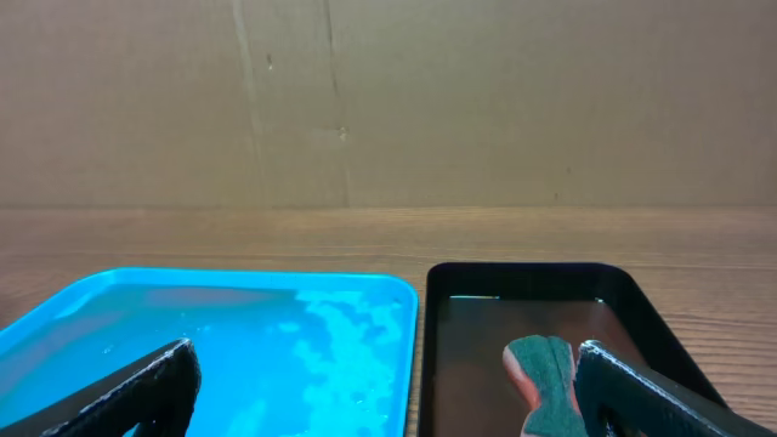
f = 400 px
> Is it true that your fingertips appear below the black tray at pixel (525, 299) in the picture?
yes
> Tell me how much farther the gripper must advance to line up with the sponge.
15.7 cm
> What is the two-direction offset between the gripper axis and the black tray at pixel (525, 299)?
14.2 cm right; 17.4 cm down
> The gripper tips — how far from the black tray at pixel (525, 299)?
34.5 cm
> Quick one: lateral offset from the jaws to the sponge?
11.7 cm right
